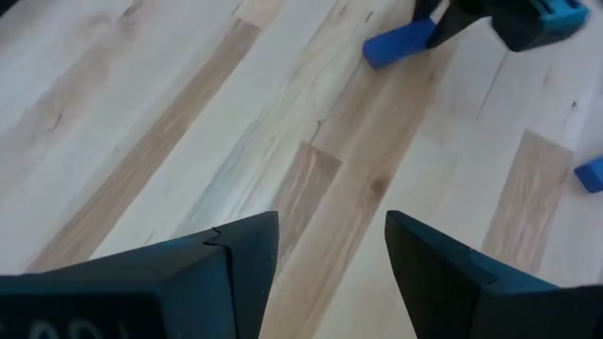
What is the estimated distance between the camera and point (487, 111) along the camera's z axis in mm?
286

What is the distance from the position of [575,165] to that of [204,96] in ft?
1.116

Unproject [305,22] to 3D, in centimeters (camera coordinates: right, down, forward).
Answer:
(0.1, -15.3, 30.9)

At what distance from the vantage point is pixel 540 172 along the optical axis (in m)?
0.268

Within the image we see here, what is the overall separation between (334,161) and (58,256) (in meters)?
0.226

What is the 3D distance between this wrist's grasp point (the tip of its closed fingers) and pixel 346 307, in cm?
14.4

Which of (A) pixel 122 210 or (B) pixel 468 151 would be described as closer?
(A) pixel 122 210

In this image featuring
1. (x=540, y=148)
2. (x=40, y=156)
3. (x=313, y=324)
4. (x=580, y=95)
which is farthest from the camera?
(x=580, y=95)

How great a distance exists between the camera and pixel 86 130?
0.261m

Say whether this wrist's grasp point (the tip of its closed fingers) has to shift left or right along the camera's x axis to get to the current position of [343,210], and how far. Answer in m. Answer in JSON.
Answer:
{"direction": "right", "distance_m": 0.022}

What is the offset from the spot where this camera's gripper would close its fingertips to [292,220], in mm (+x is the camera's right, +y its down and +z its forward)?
(-20, 19, 135)

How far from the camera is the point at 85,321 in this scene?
0.036m

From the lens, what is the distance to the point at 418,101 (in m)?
0.286

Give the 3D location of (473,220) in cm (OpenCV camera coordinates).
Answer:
(14.0, 4.0, 25.2)

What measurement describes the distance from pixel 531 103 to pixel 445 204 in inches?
5.63

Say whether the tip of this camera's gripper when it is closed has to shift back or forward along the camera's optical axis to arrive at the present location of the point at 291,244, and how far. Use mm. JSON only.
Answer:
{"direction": "forward", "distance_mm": 129}

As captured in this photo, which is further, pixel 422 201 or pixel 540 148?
pixel 540 148

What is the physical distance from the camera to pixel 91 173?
0.818 ft

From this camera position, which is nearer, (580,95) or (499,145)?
(499,145)

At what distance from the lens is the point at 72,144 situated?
25.6cm

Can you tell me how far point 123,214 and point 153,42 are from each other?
0.167 metres

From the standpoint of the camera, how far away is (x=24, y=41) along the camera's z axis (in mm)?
286

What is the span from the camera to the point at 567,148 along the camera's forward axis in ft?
0.910

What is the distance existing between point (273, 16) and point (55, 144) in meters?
0.231

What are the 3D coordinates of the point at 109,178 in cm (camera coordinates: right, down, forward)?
(-16.0, 0.5, 24.9)

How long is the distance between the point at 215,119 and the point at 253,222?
197mm

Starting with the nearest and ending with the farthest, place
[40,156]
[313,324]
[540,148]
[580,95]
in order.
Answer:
[313,324], [40,156], [540,148], [580,95]
